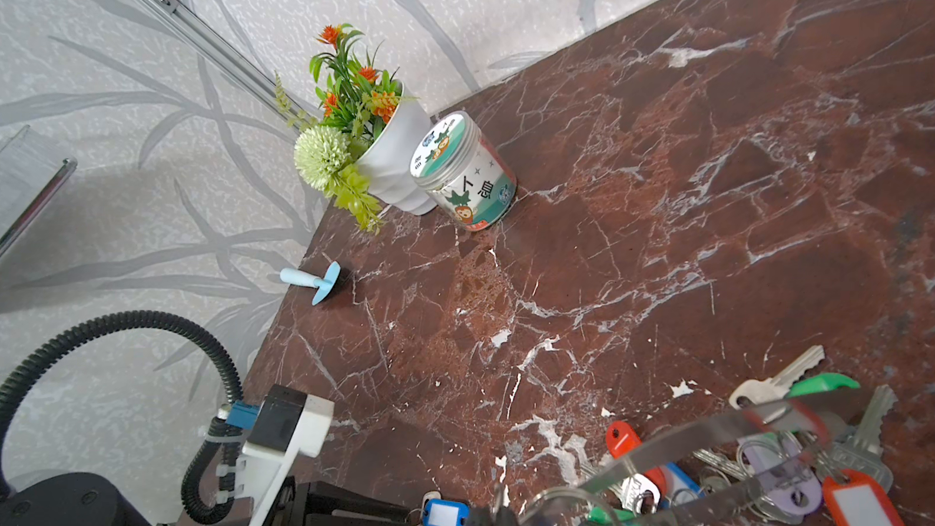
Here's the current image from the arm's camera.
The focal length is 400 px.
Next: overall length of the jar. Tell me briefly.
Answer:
It measures roughly 113 millimetres.
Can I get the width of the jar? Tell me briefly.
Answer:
Close to 78 millimetres.
